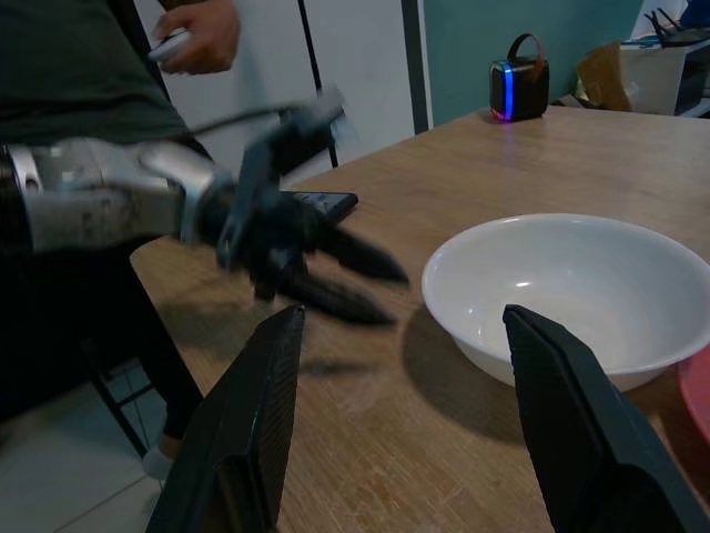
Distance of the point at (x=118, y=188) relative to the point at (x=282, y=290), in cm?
11.0
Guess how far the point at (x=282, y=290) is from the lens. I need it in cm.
24.6
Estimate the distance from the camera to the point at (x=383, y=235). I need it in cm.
43.1
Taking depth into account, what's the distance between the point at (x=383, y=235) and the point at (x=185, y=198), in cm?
21.1
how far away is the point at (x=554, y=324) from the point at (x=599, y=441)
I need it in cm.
3.0
